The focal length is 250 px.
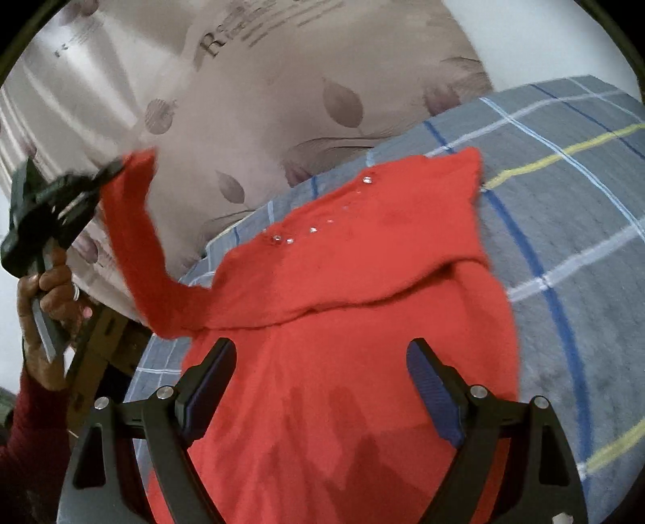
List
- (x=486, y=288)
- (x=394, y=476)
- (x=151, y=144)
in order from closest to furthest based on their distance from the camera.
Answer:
1. (x=394, y=476)
2. (x=486, y=288)
3. (x=151, y=144)

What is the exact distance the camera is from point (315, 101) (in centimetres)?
30.7

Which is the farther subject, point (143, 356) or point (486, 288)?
point (143, 356)

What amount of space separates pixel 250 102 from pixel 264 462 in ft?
1.487

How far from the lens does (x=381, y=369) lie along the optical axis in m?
0.143

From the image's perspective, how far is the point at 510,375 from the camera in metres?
0.088

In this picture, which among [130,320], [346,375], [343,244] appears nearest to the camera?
[346,375]

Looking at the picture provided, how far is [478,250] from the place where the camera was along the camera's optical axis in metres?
0.129

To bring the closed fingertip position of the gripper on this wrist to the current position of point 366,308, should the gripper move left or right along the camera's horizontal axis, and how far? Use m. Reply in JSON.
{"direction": "right", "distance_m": 0.032}

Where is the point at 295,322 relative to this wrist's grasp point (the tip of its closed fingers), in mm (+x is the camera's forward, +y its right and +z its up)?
(93, -25, -7)

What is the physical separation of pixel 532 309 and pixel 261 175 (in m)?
0.464

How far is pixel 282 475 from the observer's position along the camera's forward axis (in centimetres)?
12.7

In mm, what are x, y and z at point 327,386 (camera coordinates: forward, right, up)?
(159, 4, -77)

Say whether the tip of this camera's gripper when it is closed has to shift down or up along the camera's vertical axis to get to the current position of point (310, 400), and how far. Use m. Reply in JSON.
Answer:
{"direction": "down", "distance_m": 0.052}

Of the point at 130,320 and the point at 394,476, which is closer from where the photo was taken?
the point at 394,476

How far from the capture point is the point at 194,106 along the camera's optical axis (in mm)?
324

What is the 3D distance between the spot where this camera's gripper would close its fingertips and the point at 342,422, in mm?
56

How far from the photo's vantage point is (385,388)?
13.3 cm

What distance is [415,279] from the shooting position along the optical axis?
0.157 meters

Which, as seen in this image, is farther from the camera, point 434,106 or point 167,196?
point 167,196

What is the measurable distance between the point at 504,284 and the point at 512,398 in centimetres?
7.2

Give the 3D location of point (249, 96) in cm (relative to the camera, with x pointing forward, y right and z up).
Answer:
(30.6, -11.3, 28.0)

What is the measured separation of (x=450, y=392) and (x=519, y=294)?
9.0 cm

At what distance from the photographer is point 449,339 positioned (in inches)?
4.92

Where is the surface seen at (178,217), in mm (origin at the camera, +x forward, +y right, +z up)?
(530, -350, 139)

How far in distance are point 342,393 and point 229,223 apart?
0.491 meters

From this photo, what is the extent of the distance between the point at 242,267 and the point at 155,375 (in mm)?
305
